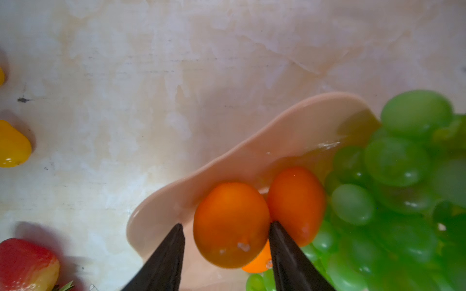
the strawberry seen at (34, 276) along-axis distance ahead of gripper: 1.4 cm.
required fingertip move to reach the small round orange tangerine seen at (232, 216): Right by 0.2 cm, up by 1.8 cm and back by 0.4 cm.
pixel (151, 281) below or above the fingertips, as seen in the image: Below.
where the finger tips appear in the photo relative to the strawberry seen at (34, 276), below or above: Above.
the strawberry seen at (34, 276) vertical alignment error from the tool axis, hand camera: Down by 7.4 cm.
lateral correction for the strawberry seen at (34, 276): Left by 16.8 cm.
